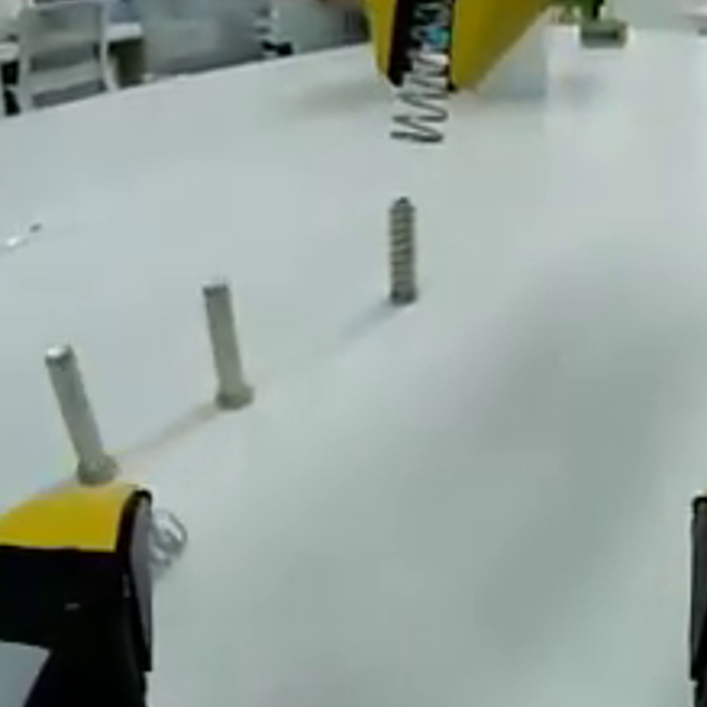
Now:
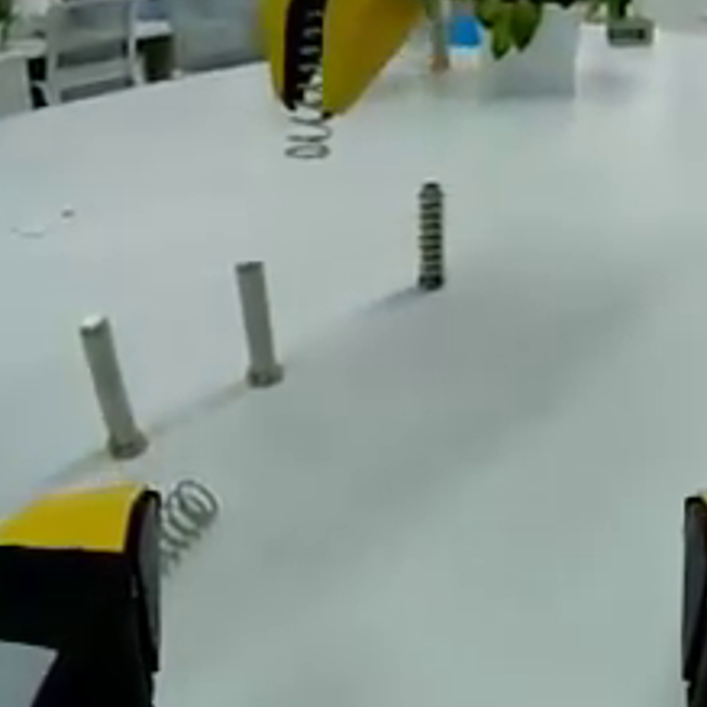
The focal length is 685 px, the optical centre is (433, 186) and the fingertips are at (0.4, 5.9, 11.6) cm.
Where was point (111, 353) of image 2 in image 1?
[77, 380]
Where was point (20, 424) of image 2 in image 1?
out of view
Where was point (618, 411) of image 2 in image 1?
[598, 427]
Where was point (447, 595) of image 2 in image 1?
[426, 619]
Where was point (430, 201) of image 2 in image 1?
[401, 216]
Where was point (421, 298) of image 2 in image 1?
[394, 315]
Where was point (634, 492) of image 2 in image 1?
[618, 507]
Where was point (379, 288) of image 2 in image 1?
[350, 306]
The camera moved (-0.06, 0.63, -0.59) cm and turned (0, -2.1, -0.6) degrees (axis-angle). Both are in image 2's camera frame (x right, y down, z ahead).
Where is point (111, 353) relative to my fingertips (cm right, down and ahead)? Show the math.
In image 1: (77, 380)
Lens distortion: too large to triangulate
Depth by eye: about 22.6 cm
Right of the camera: about -11.8 cm
Down from the camera: about 6.1 cm
From the fingertips = (right, down, depth) - fingertips = (-11.8, 6.1, 22.6) - (0.4, 5.9, 11.6) = (-12.2, 0.2, 11.0) cm
If I closed now, would that point be between the fingertips? no
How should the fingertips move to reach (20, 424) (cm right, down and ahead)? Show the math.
In image 1: out of view, so can't triangulate
Depth by eye: about 24.6 cm
Right of the camera: about -18.0 cm
Down from the camera: about 10.4 cm
From the fingertips = (right, down, depth) - fingertips = (-18.0, 10.4, 24.6) - (0.4, 5.9, 11.6) = (-18.4, 4.5, 13.0) cm
If I closed now, would that point be between the fingertips? no
